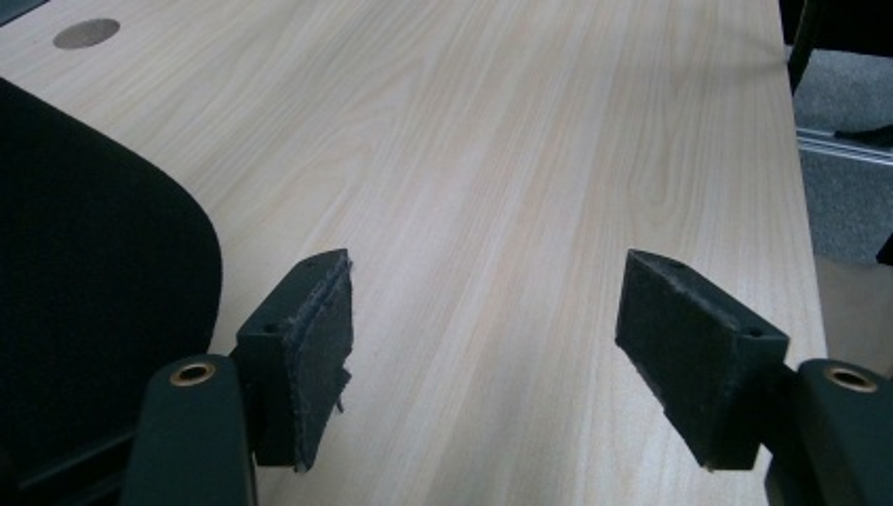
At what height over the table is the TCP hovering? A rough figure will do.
The tips are 8 cm up.
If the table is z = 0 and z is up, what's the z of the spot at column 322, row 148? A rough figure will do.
Its height is 0 cm.
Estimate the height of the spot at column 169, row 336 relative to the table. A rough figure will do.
Its height is 3 cm.
